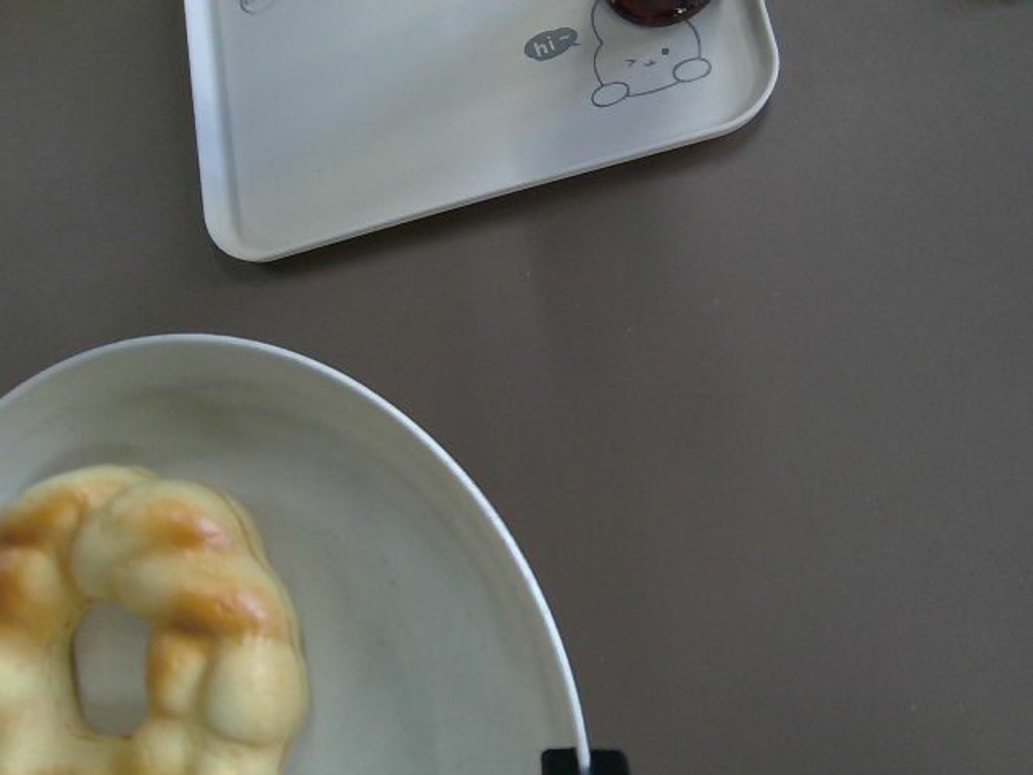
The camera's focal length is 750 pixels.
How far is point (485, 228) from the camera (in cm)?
38.3
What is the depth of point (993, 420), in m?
0.313
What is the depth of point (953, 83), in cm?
33.8
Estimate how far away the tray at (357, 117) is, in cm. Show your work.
Real size ≈ 29.4 cm
Edge pixels: (196, 130), (733, 130)
Size in the image = 733 − 196 = 537 px
Depth = focal length × real size / size in the image = 750 × 29.4 / 537 = 41.1 cm
